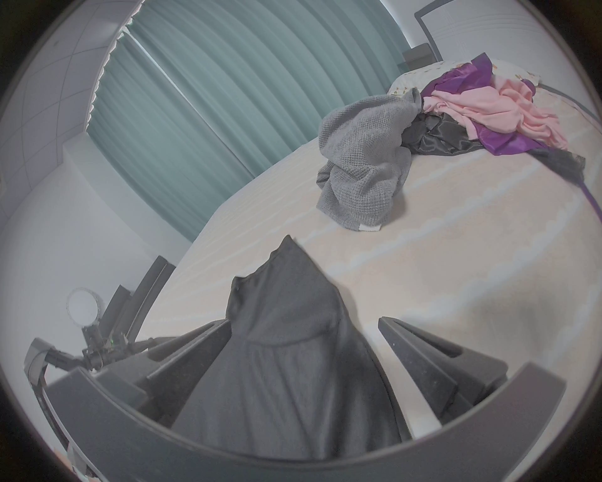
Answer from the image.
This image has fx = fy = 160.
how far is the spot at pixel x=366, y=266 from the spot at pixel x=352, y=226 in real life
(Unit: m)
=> Estimated: 0.059 metres.
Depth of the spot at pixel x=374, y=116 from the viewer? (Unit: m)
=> It's 0.173 metres away.
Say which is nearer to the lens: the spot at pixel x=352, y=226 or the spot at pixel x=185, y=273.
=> The spot at pixel x=352, y=226 is closer to the camera.
